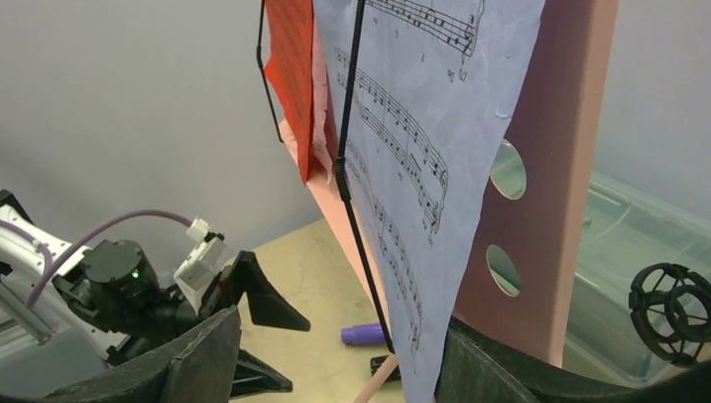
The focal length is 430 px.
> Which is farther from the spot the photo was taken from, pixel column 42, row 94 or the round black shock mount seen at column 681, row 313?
Farther: pixel column 42, row 94
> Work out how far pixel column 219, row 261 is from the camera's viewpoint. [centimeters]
The camera is 43.9 centimeters from pixel column 219, row 261.
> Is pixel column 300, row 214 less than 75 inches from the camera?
Yes.
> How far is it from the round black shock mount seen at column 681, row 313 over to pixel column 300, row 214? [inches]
approx 30.1 inches
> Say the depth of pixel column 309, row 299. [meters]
It's about 0.844 meters away.
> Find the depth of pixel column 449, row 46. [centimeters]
Looks like 10.8 centimeters.
